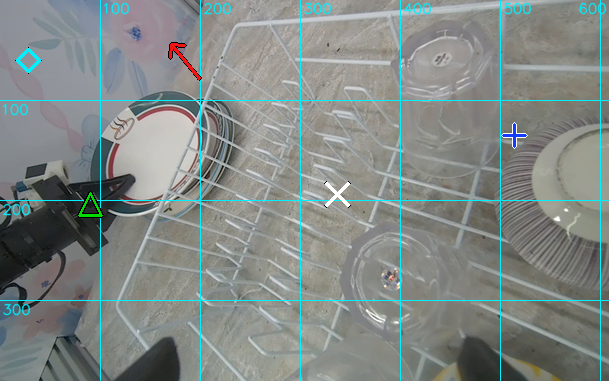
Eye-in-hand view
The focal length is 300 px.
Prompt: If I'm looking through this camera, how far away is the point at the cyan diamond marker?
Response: 20.6 inches

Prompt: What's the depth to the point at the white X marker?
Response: 13.8 inches

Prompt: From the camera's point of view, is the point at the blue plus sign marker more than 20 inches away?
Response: no

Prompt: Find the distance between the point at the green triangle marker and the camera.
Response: 16.6 inches

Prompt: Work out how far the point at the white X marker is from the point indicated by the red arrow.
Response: 23.1 inches

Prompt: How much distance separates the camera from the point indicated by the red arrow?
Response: 27.6 inches

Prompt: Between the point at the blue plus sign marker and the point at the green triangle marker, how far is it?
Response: 20.2 inches

